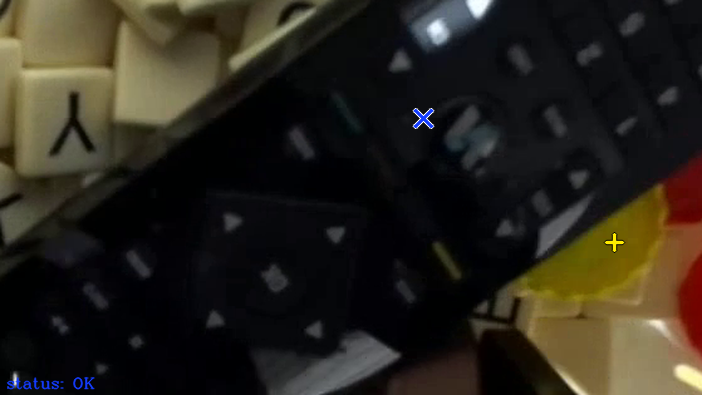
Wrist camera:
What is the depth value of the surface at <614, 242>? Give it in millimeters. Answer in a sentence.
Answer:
I'd say 183 mm.
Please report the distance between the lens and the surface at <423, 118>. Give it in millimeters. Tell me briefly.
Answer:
146 mm from the camera.
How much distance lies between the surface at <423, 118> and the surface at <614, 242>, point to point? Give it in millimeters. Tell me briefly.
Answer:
About 57 mm apart.
